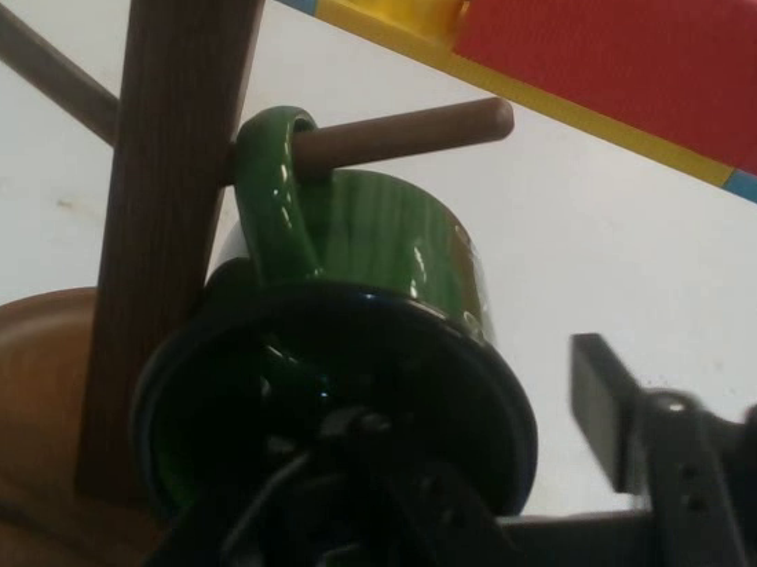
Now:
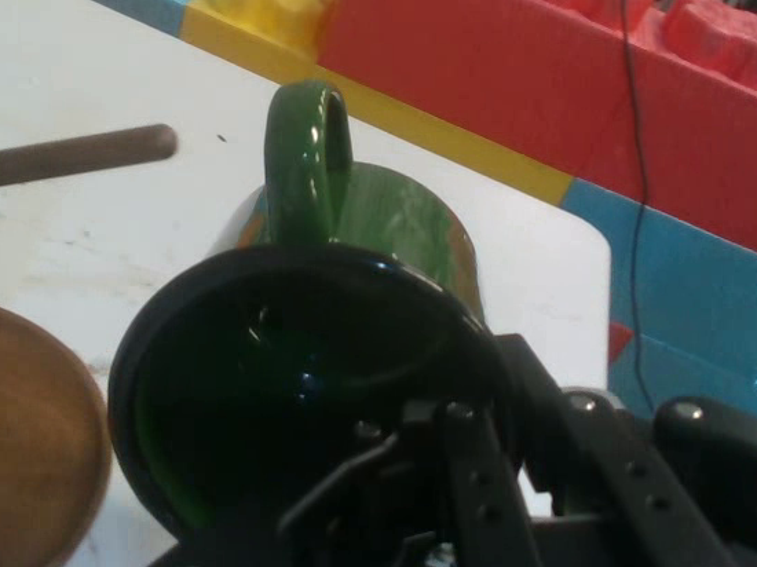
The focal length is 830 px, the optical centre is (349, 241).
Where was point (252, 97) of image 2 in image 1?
[415, 84]
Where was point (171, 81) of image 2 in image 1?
[334, 70]
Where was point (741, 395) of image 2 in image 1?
out of view
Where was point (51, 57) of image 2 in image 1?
hidden
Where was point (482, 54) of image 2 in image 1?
[635, 37]
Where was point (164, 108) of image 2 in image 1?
[331, 97]
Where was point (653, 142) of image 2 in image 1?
out of view
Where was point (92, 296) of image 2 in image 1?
hidden
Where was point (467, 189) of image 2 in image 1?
[649, 180]
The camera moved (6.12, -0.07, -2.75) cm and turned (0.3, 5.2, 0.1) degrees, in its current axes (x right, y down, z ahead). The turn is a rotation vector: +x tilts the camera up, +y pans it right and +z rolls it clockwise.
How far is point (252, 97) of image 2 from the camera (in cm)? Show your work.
Same point in image 1: (415, 84)
Lens distortion: small
Without the rotation = (415, 84) rotated by (-0.3, -5.2, -0.1) degrees = (339, 89)
Disparity in x = 339 - 252 = 87 px
Pixels from centre = 339 - 349 = -10 px
Depth = (focal length * move right - pixels from centre * move ahead) / disparity = (830 * 6.12 - (-10) * (-2.75)) / 87 = (5079.6 - 27.5) / 87 = 5052.1 / 87 = 58.1 cm
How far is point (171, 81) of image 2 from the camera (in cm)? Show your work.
Same point in image 1: (334, 70)
Lens distortion: small
Without the rotation = (334, 70) rotated by (-0.3, -5.2, -0.1) degrees = (258, 74)
Disparity in x = 258 - 171 = 87 px
Pixels from centre = 258 - 349 = -91 px
Depth = (focal length * move right - pixels from centre * move ahead) / disparity = (830 * 6.12 - (-91) * (-2.75)) / 87 = (5079.6 - 250.25) / 87 = 4829.35 / 87 = 55.5 cm
